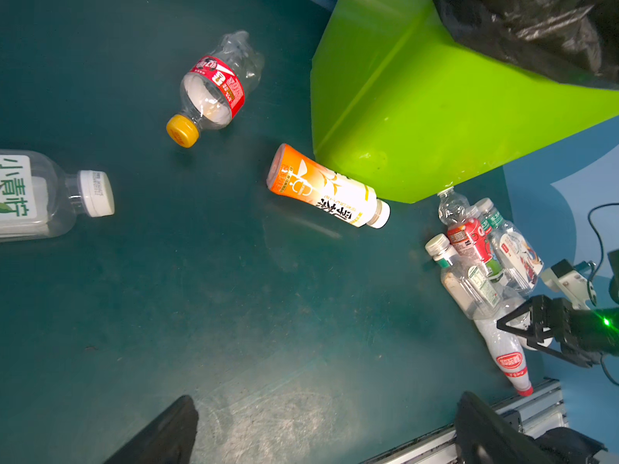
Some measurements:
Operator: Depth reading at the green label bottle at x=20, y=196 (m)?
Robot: About 0.212 meters.
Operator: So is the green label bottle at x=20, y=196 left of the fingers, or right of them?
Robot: Left.
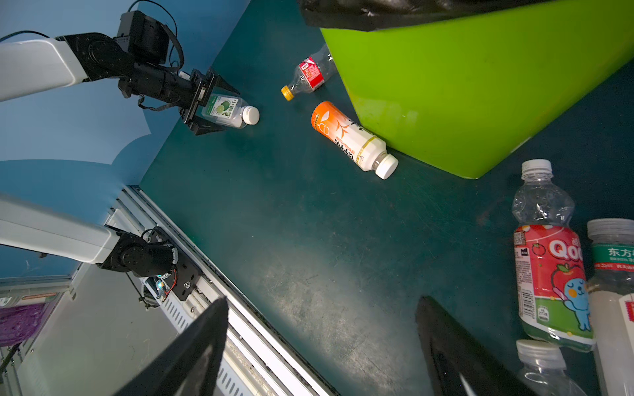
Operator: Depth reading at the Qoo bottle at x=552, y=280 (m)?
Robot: About 0.255 meters.
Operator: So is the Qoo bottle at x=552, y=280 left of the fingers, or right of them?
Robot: Right.
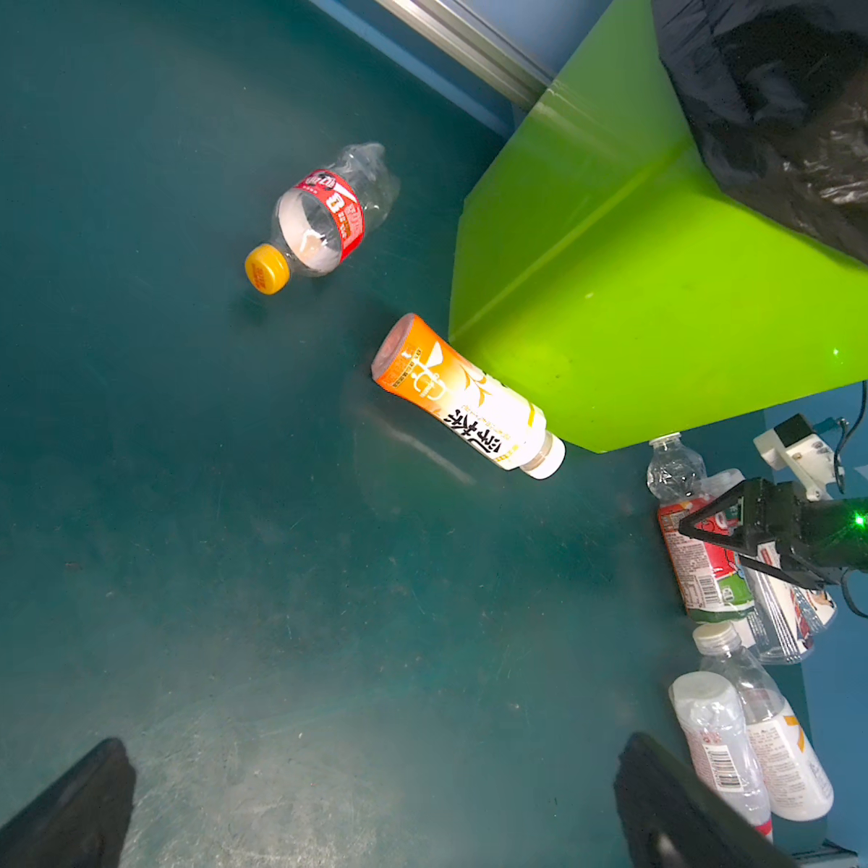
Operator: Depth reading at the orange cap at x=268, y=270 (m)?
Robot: About 0.343 meters.
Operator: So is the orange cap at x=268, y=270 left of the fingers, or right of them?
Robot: Left.
